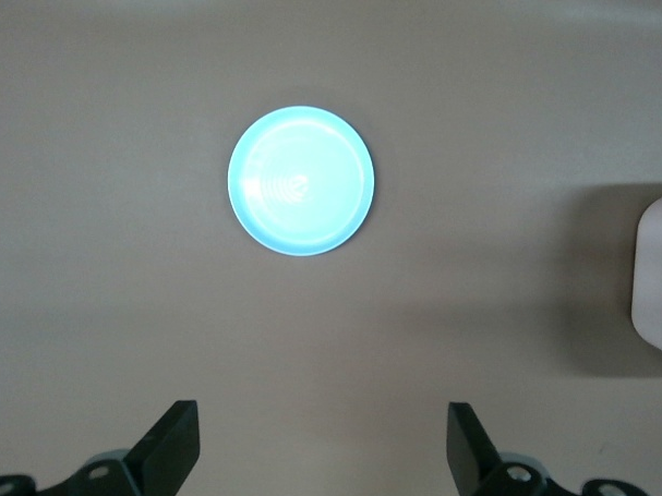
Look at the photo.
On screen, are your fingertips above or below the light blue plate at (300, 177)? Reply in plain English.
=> In the shot, the fingertips are below the light blue plate at (300, 177).
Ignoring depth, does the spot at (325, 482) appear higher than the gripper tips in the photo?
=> No.
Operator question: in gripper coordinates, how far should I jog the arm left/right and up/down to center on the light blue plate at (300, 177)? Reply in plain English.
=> The alignment correction needed for the light blue plate at (300, 177) in the gripper frame is 5.3 centimetres to the left and 14.2 centimetres up.
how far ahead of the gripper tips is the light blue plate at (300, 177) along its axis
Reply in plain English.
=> The approach depth from the fingertips to the light blue plate at (300, 177) is about 38.8 centimetres.
